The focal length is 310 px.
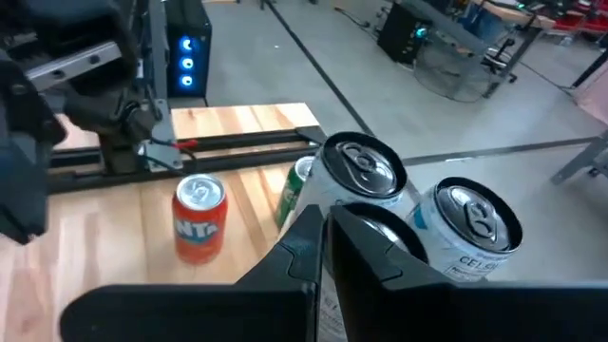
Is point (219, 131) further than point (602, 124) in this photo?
No

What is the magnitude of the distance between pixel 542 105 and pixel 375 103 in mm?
2172

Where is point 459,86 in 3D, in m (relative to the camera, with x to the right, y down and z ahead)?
(1.490, -0.764, 2.901)

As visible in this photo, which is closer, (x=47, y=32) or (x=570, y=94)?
(x=47, y=32)

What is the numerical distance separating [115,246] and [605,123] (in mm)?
4726

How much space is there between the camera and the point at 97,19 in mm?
160

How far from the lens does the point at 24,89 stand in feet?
0.471

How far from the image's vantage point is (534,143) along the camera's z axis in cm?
265.7

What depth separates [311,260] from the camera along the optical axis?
67 mm

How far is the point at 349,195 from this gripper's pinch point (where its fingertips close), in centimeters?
5.7

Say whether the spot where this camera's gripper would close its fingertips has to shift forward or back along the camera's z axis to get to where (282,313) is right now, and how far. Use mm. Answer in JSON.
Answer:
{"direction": "back", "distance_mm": 73}

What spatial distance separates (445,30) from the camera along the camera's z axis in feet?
9.354

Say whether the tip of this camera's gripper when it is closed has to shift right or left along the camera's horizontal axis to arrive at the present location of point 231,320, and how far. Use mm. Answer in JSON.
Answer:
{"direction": "left", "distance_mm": 19}

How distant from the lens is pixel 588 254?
183.9 centimetres

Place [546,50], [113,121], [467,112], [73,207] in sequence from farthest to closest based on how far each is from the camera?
[546,50] > [467,112] > [73,207] > [113,121]

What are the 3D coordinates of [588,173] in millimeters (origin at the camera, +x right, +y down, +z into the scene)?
(2368, 48, 2520)

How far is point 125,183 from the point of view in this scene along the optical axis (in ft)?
1.563

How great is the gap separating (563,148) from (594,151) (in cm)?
59.2

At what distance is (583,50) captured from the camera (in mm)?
4998

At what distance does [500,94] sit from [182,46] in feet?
10.399

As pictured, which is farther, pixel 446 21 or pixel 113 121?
pixel 446 21

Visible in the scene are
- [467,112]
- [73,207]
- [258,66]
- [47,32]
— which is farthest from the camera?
[467,112]

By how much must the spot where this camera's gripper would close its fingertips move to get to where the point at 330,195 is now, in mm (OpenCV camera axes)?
(5, -3, 60)

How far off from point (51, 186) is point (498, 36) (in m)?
3.192

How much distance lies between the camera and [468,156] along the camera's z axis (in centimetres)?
227.0

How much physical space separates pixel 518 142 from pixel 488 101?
0.632 meters

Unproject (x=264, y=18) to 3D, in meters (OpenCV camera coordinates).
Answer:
(-0.385, -1.538, 3.169)
